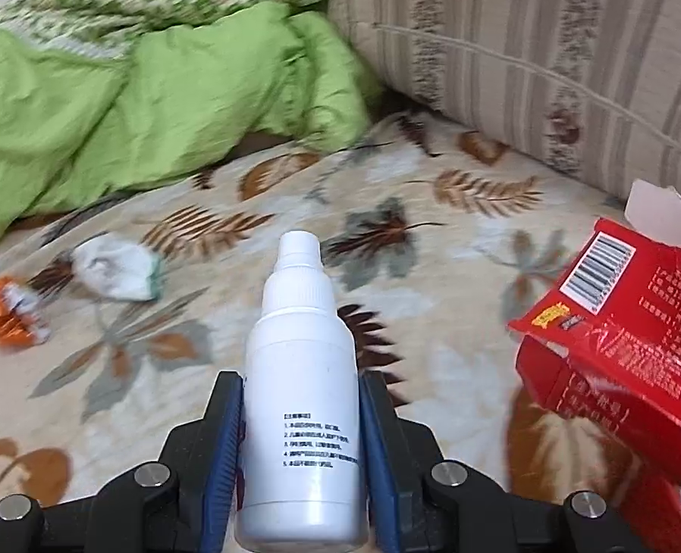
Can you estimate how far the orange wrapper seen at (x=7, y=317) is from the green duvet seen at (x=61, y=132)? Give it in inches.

13.8 in

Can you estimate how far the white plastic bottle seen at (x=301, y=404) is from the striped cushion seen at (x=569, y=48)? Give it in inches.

22.3 in

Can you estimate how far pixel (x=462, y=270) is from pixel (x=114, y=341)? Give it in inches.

12.3 in

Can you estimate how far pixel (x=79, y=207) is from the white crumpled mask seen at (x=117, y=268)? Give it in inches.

11.3 in

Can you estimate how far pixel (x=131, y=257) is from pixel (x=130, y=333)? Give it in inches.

3.1 in

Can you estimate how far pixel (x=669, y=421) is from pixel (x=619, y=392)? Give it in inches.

0.7 in

